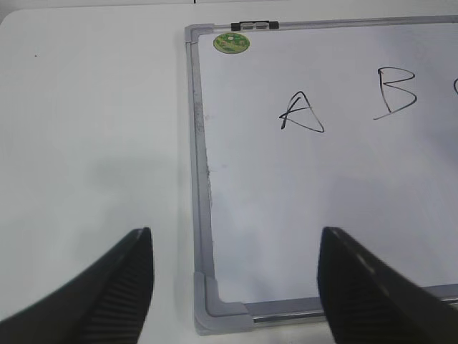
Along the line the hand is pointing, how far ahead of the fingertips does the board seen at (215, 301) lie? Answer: 4.2 inches
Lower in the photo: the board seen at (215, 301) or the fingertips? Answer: the board seen at (215, 301)
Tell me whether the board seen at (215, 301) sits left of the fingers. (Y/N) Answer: Y
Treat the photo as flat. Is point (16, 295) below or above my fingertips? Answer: below
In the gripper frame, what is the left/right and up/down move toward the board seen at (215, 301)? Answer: 0.5 inches left, then 4.7 inches down
